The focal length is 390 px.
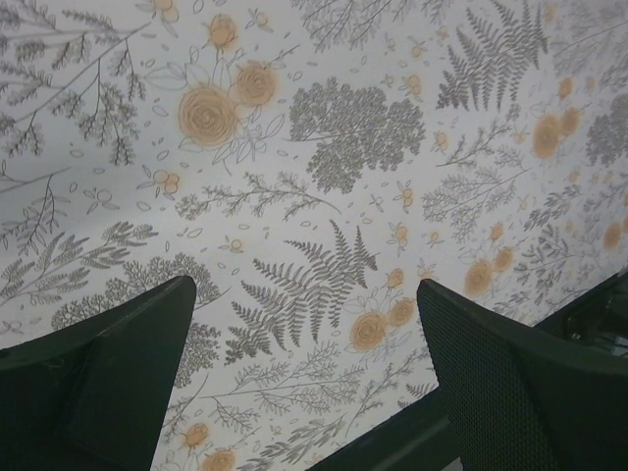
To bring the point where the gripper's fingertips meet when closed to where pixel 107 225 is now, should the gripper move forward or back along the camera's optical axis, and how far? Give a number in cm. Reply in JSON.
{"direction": "forward", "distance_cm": 9.9}

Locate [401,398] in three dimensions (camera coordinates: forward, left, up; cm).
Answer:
(40.9, -10.2, -17.1)

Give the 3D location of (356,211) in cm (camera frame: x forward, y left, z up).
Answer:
(33.0, -4.3, 2.4)

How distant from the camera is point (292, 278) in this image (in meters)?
0.317

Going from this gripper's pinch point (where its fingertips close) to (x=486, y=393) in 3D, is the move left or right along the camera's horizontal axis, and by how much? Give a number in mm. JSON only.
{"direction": "right", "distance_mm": 45}

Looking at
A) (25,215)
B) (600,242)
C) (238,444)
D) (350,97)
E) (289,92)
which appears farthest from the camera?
(600,242)

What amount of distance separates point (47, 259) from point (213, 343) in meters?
0.128

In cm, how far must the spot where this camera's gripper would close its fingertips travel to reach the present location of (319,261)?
17.6

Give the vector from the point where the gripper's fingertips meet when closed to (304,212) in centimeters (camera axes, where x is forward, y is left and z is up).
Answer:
(15.9, 0.0, 3.9)

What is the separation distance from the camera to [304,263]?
0.319 meters

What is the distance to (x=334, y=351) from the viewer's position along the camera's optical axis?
0.354 meters

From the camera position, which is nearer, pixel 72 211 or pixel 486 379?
pixel 486 379

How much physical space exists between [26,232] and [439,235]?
335 mm

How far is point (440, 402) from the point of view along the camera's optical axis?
17.30 inches

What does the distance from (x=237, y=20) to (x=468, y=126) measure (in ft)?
0.760

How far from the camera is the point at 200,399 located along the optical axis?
1.002 feet

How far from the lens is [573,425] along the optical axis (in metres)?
0.062

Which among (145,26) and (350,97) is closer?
(145,26)

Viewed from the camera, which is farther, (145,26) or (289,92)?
(289,92)

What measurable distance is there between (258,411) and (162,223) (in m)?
0.184

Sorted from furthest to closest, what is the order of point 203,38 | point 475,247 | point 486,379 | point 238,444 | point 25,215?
point 475,247
point 238,444
point 203,38
point 25,215
point 486,379

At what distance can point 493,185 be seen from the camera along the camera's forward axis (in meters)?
0.398

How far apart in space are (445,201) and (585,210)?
244mm

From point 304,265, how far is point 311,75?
14.8cm

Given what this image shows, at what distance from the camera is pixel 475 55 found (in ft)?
1.146

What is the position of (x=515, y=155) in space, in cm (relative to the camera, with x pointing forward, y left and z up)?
(40.2, -22.1, 8.8)

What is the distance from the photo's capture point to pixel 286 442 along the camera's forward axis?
35.3 centimetres
